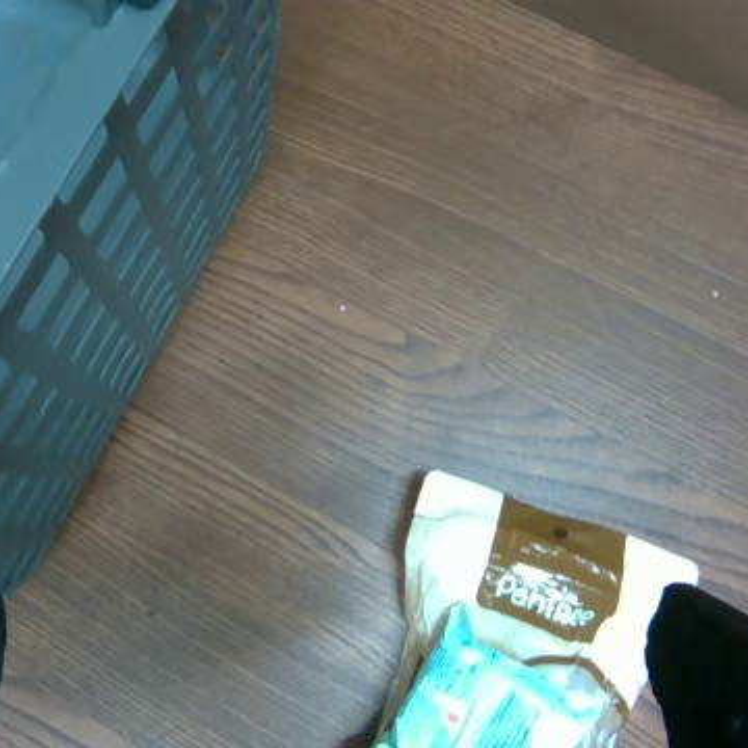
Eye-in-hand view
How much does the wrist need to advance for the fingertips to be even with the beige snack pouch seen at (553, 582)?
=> The beige snack pouch seen at (553, 582): 20.0 cm.
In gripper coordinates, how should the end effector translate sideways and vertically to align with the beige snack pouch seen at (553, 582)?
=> It's 12.4 cm right and 18.2 cm down.
